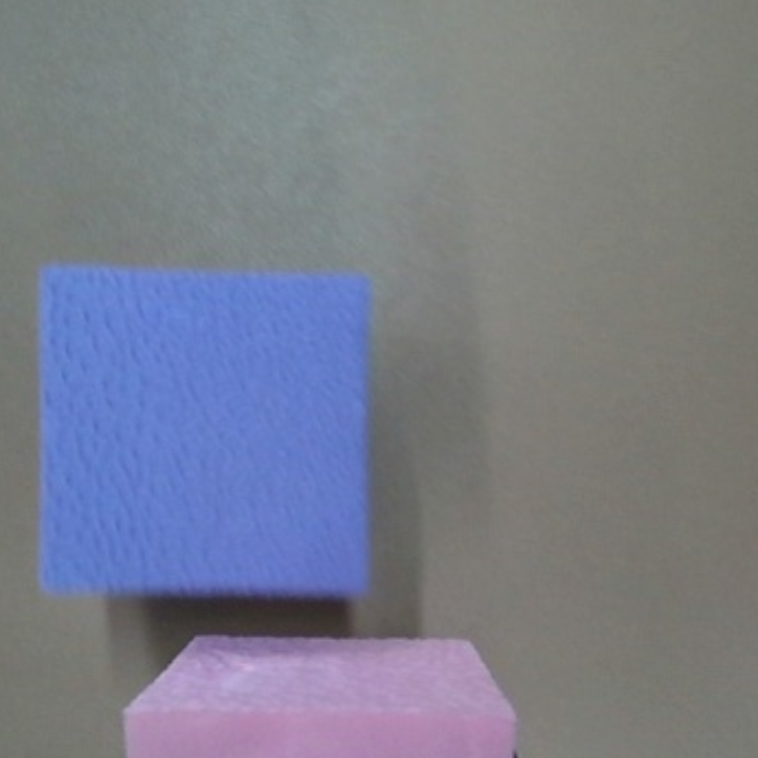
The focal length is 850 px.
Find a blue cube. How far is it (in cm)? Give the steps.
Position in the image: (205, 396)
Edge pixels: (43, 430), (366, 433)
Span in pixels = sqrt((366 - 43)^2 + (433 - 430)^2) = 323 px
Actual span: about 5.8 cm
Distance from the camera = focal length * actual span / span in pixels = 850 * 5.8 / 323 = 15.3 cm
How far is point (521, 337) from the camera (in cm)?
22.2
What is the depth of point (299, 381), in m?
0.158
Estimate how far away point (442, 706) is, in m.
0.133
